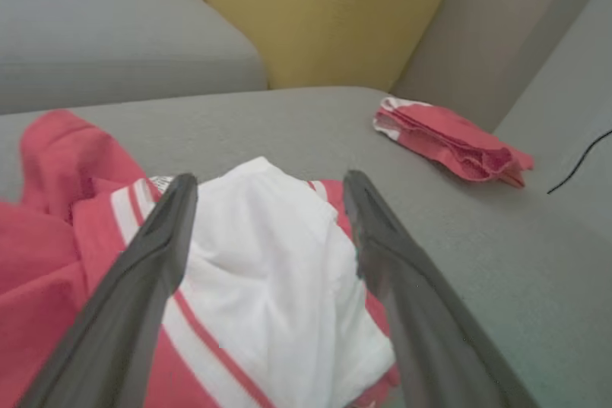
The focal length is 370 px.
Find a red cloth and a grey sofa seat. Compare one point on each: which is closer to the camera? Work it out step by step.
Red cloth: at (428, 128), depth ≈ 40.7 cm
Grey sofa seat: at (559, 295), depth ≈ 30.9 cm
Comparison: 30.9 < 40.7
Closer to the camera: grey sofa seat
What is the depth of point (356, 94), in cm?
56.0
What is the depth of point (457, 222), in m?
0.339
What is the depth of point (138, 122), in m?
0.323
